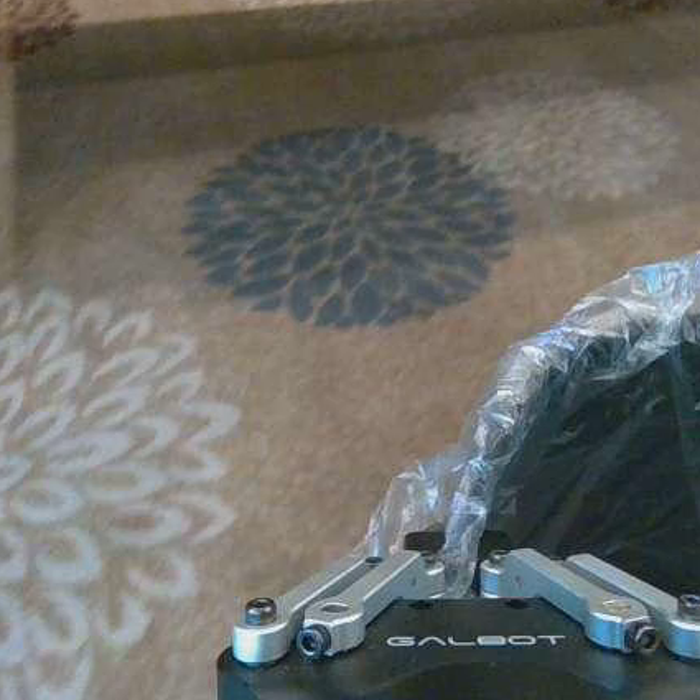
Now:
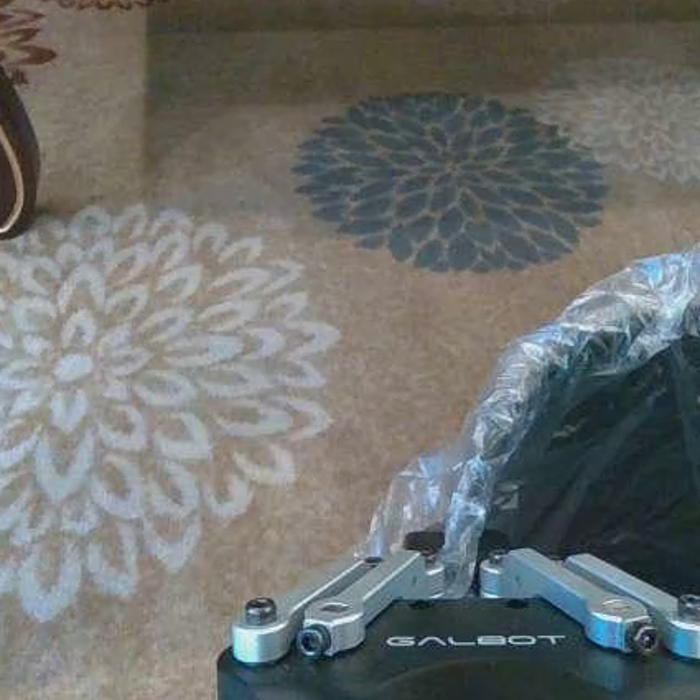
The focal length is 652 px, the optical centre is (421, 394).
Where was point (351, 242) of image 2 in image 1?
[247, 306]
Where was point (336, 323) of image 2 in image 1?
[235, 401]
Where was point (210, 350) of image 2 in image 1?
[95, 450]
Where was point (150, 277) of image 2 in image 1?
[26, 372]
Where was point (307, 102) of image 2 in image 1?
[193, 153]
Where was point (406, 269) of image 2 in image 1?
[307, 330]
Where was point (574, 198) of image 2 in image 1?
[480, 230]
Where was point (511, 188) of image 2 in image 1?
[415, 226]
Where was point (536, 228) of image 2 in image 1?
[443, 267]
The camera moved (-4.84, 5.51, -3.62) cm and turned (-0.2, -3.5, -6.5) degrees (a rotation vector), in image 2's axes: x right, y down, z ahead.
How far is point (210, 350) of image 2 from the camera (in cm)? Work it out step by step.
In image 1: (95, 450)
Lens distortion: small
Without the rotation = (95, 450) rotated by (0.2, 3.5, 6.5) degrees = (139, 412)
Parallax in x = 139 - 210 = -71 px
Pixels from centre = 139 - 421 = -282 px
Depth = (focal length × move right - pixels from centre × move ahead) / parallax = (652 × (-4.84) - (-282) × (-3.62)) / (-71) = (-3155.68 - 1020.84) / (-71) = -4176.52 / (-71) = 58.8 cm
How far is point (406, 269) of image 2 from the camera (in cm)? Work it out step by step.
In image 1: (307, 330)
Lens distortion: small
Without the rotation = (307, 330) rotated by (0.2, 3.5, 6.5) degrees = (356, 318)
Parallax in x = 356 - 406 = -50 px
Pixels from centre = 356 - 421 = -65 px
Depth = (focal length × move right - pixels from centre × move ahead) / parallax = (652 × (-4.84) - (-65) × (-3.62)) / (-50) = (-3155.68 - 235.3) / (-50) = -3390.98 / (-50) = 67.8 cm
